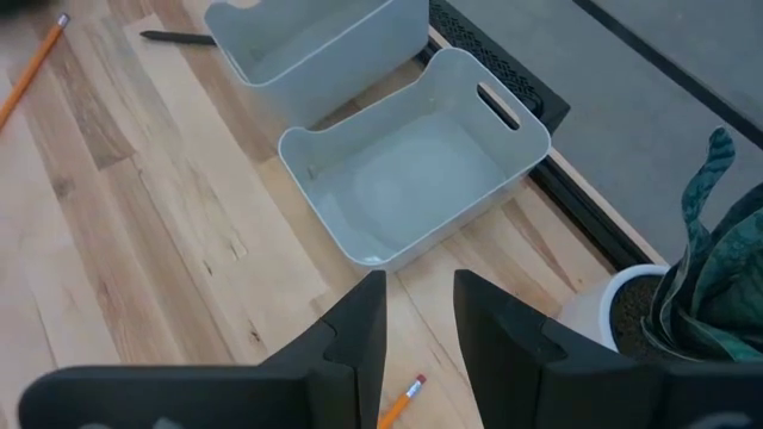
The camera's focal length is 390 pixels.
### How deep is the potted plant relative to the fingertips, in the gripper's pointing direction, in cm? Return JSON.
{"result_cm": 8.6}

### You're looking through the wrist camera. How would you move to aim straight at the potted plant, in cm? Return JSON. Count right and down as positive.
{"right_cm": 15.5, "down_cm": 6.8}

### Measure how far the orange pencil near 396,406 sits above or below the gripper's centerline in the wrist view. In cm, please. Return JSON. Use signs: + is down.
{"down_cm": 19.2}

### Please estimate how far the orange pencil near 396,406 lies ahead of the gripper tips along its pointing axis. In cm, please. Return JSON.
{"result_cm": 13.7}

